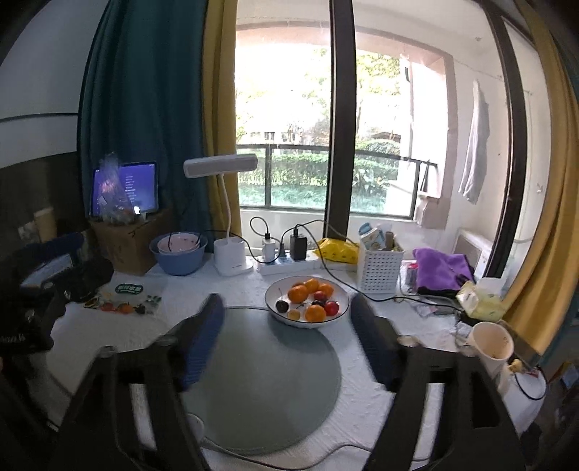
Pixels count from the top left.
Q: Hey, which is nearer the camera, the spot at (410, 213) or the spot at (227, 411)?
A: spot at (227, 411)
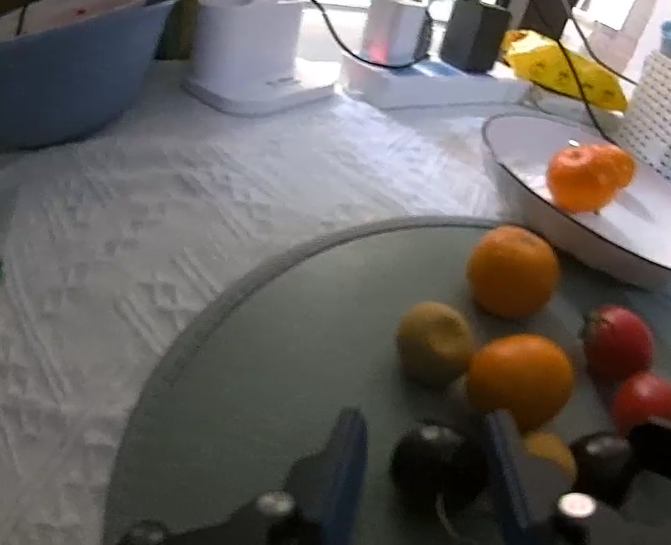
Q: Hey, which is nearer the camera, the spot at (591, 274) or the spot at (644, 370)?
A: spot at (644, 370)
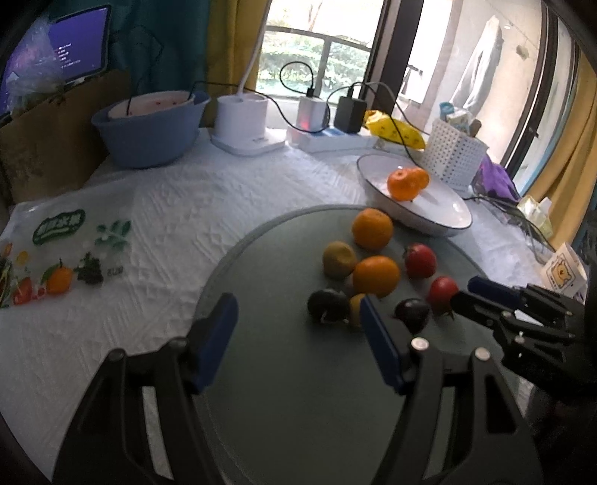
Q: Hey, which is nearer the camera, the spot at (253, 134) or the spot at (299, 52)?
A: spot at (253, 134)
